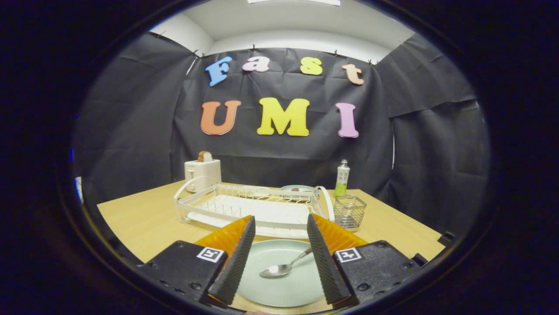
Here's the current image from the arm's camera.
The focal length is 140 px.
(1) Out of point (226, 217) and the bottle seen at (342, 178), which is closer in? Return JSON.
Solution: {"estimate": "point (226, 217)"}
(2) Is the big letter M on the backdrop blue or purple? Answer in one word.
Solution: Yellow
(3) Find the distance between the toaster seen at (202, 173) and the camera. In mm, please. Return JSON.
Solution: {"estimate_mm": 548}
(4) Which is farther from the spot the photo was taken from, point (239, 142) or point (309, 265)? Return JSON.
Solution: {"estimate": "point (239, 142)"}
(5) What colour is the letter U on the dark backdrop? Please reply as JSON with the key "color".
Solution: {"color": "orange"}
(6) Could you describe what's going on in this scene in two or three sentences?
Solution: A gripper with two dark-and-orange fingers reaches over a wooden table toward a plate with an item of cutlery on it. Behind it are a white rack, a small appliance, a wire mesh holder and a bottle. Dark sheets hang around the table, with colourful letters on the back one.
